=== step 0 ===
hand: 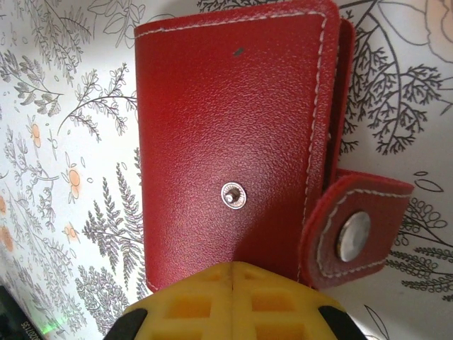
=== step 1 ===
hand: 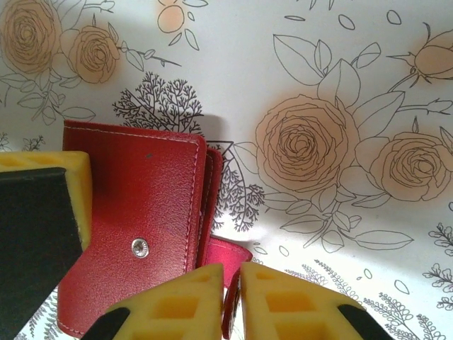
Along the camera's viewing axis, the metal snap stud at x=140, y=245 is 12 cm out.
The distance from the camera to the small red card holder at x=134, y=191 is 12 cm.
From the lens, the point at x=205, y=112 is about 12 cm away.
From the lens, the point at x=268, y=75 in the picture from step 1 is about 11 cm away.
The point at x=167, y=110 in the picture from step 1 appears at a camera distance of 13 cm.
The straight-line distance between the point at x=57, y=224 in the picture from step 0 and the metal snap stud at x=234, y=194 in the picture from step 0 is 19 cm.
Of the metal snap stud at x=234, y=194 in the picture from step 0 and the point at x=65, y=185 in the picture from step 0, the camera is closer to the metal snap stud at x=234, y=194 in the picture from step 0.
